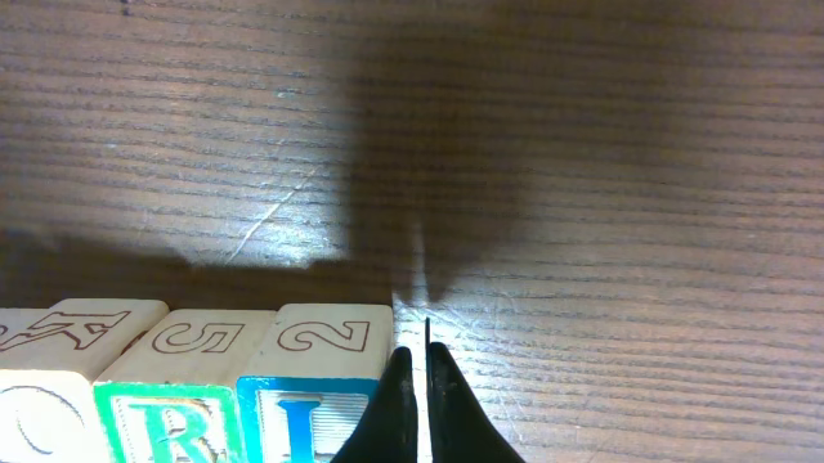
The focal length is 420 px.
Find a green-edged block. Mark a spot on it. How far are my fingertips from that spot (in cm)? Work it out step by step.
Where the fingertips would meet: at (407, 383), depth ≈ 9.5 cm
Green-edged block: at (168, 422), depth ≈ 8.8 cm
Ahead = object depth − fingertip depth = 8.8 − 9.5 = -0.7 cm
Right of the fingertips ≈ -5.1 cm
Down from the fingertips ≈ 0.6 cm
Straight-line distance = √(ahead² + right² + down²) = √((-0.7)² + (-5.1)² + 0.6²) = 5.2 cm
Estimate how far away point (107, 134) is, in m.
0.099
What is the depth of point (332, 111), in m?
0.096
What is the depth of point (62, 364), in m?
0.087
